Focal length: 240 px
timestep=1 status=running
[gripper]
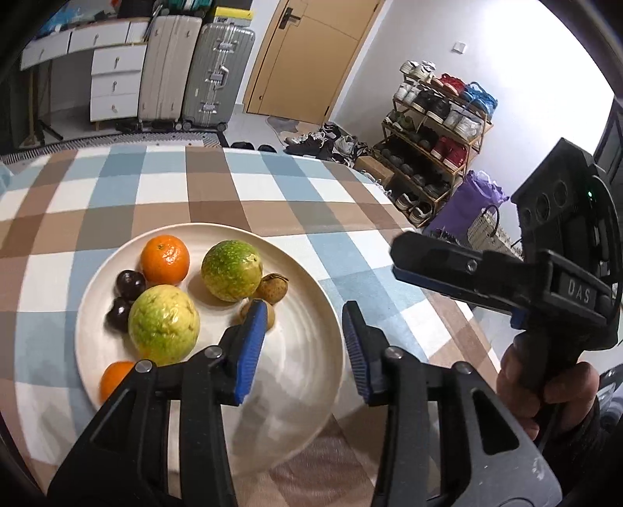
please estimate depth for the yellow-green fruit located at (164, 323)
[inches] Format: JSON {"estimate_in": 4.4}
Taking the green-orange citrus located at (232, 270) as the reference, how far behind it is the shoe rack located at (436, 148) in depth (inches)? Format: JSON {"estimate_in": 44.8}
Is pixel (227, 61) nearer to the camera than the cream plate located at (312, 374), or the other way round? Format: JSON {"estimate": "cream plate located at (312, 374)"}
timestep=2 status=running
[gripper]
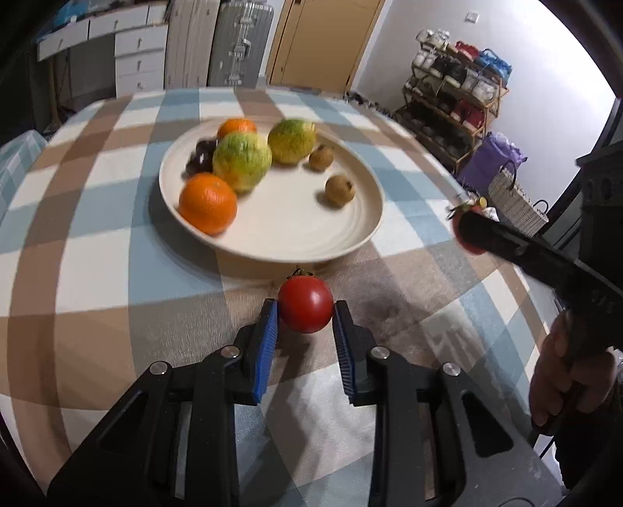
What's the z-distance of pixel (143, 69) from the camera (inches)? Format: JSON {"estimate_in": 37.4}
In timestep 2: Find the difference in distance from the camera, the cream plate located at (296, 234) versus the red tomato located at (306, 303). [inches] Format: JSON {"estimate_in": 2.9}
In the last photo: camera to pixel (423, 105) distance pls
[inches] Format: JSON {"estimate_in": 58.0}
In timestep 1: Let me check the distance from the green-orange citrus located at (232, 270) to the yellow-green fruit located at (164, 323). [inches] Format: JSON {"estimate_in": 2.4}
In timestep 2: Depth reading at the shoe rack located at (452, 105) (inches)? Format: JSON {"estimate_in": 47.9}
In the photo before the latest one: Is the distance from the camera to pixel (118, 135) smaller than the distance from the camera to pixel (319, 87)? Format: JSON {"estimate": true}
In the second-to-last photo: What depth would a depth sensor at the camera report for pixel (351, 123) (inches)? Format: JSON {"estimate_in": 90.3}
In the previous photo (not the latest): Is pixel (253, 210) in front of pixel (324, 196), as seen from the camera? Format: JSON {"estimate": true}
